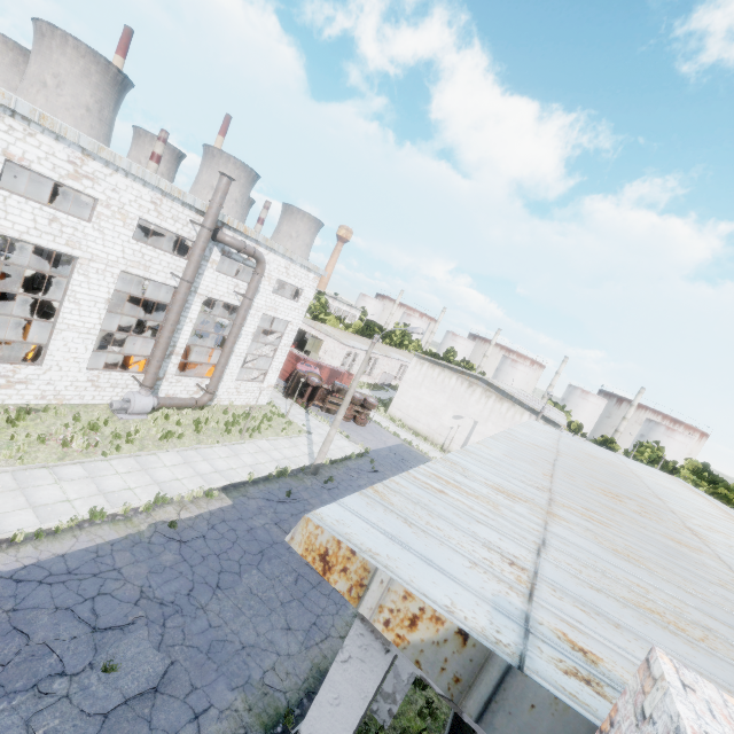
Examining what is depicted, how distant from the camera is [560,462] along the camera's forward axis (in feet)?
31.4

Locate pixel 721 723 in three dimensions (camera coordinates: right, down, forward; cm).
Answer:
(138, 138, 143)

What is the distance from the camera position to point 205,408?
928 inches

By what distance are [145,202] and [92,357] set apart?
9.75 meters

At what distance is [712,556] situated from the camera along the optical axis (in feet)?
19.2

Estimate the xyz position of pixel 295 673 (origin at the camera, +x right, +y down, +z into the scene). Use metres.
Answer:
(-1.99, 8.54, 10.21)

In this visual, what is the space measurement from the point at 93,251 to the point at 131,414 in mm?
8051

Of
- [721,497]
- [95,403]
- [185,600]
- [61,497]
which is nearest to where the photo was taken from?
[185,600]

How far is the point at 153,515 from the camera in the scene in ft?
43.7

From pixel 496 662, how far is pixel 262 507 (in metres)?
16.1

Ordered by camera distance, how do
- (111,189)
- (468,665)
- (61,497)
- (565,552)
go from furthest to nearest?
(111,189)
(61,497)
(565,552)
(468,665)

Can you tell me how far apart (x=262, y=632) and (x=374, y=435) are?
916 inches

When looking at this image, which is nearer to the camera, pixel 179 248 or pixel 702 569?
pixel 702 569

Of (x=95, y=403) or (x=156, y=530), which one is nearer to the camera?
(x=156, y=530)

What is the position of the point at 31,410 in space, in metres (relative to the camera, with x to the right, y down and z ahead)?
(-14.13, 1.81, 15.45)

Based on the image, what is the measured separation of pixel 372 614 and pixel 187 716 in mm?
9436

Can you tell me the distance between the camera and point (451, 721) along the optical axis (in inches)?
423

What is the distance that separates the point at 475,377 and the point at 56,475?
34.1m

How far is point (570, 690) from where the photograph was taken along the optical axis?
2016 mm

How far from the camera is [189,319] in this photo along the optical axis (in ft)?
67.6

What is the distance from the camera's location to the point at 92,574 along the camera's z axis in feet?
34.0

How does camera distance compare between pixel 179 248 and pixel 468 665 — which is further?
pixel 179 248

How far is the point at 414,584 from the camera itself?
244 cm
